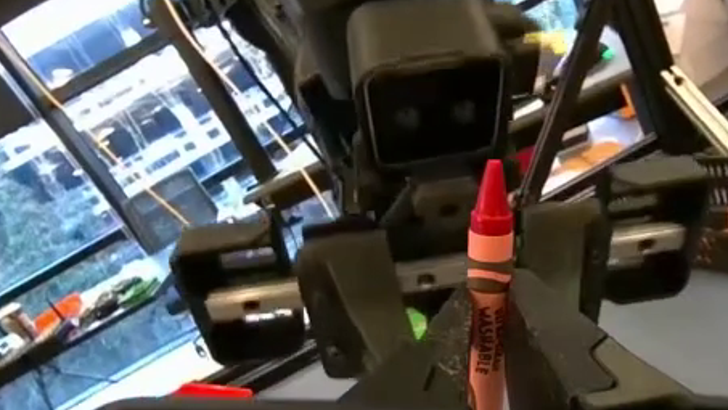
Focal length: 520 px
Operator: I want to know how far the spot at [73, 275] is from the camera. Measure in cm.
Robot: Roughly 326.2 centimeters.
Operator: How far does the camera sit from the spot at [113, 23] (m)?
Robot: Roughly 2.958 meters.
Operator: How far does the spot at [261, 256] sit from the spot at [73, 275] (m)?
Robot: Roughly 3.534 meters.
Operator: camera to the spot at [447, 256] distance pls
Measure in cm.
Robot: Roughly 18.6 centimeters.
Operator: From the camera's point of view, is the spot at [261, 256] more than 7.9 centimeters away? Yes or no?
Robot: Yes.
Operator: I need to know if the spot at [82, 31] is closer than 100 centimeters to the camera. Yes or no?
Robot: No.
